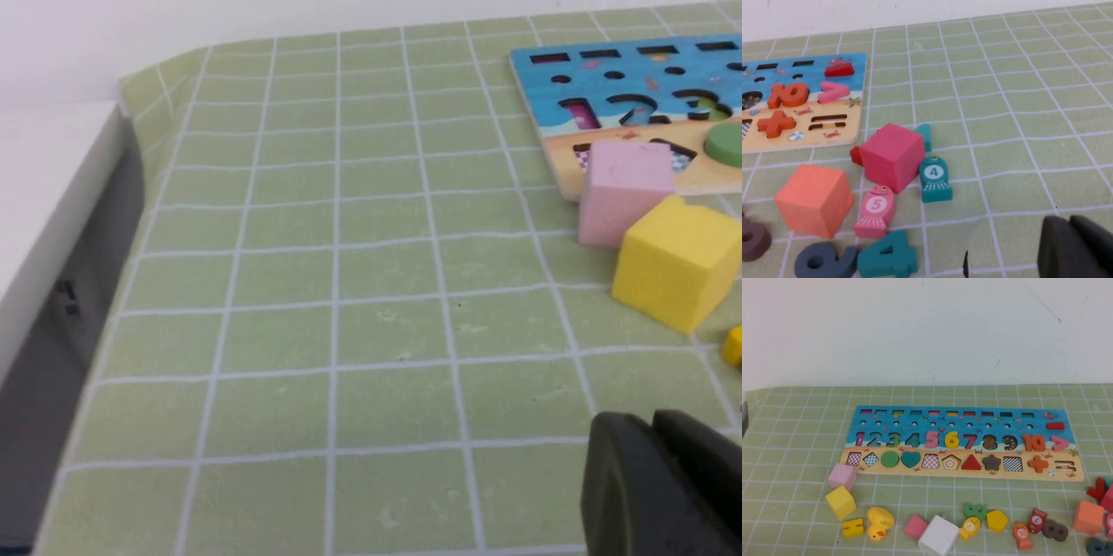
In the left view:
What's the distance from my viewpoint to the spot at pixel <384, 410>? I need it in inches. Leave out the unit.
10.4
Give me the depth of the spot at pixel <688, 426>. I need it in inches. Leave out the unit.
4.2
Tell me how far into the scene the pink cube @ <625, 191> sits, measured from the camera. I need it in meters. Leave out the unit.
0.309
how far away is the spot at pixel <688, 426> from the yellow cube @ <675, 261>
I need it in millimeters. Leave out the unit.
182
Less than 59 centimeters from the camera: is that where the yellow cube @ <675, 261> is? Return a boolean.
True
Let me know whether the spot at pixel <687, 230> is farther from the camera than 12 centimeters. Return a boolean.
True
